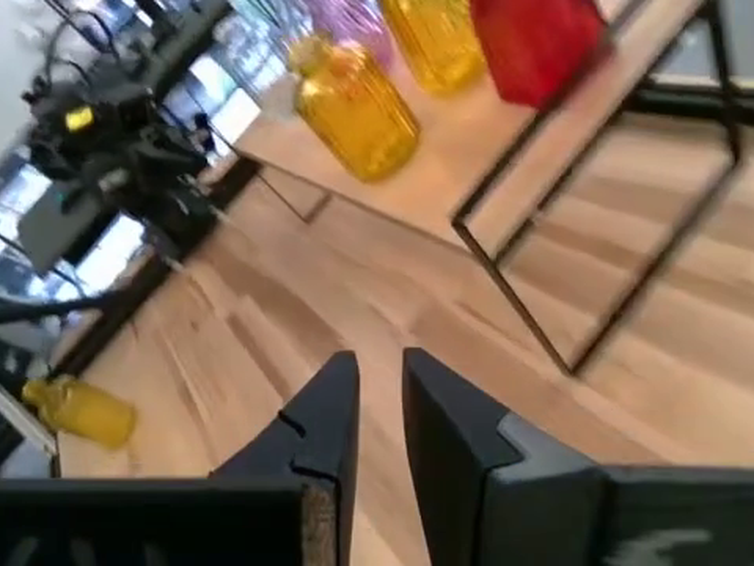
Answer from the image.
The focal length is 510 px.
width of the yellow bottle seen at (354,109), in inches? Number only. 2
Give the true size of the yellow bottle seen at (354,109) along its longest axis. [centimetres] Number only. 10
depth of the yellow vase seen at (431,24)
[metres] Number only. 0.33
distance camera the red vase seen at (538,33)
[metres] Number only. 0.27
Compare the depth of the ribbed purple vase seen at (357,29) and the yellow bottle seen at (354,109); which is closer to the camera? yellow bottle
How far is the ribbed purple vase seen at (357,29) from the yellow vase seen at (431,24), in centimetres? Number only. 11
